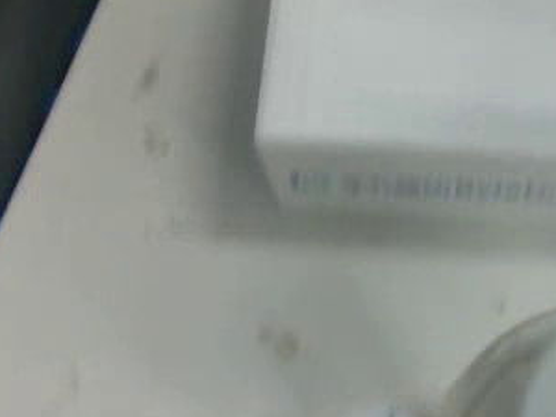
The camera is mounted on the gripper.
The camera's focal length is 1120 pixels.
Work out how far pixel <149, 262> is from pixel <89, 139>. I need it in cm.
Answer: Roughly 7.3 cm
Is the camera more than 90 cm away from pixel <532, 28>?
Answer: No
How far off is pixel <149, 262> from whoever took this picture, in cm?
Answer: Roughly 55.5 cm
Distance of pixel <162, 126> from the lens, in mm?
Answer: Roughly 578 mm
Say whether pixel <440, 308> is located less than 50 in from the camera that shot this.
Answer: Yes
